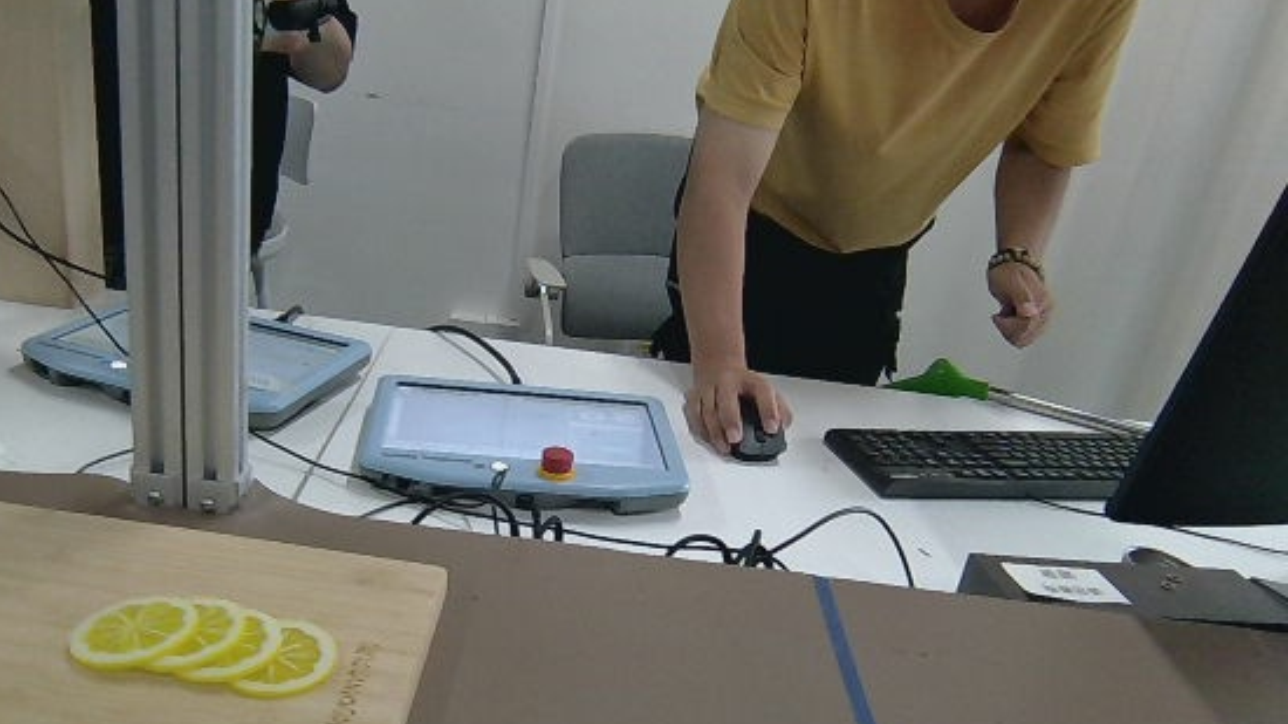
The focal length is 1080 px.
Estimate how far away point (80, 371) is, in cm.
104.9
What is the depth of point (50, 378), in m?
1.085
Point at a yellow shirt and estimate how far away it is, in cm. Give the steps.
Pixel: (844, 52)
Edge pixels: (699, 93), (1104, 93)
Apparent size = 1104 - 699 = 405 px
Actual size ~ 49.3 cm
Depth = focal length * actual size / apparent size = 1080 * 49.3 / 405 = 131.5 cm
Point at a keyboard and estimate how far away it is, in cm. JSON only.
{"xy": [905, 462], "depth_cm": 110.6}
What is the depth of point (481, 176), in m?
2.442
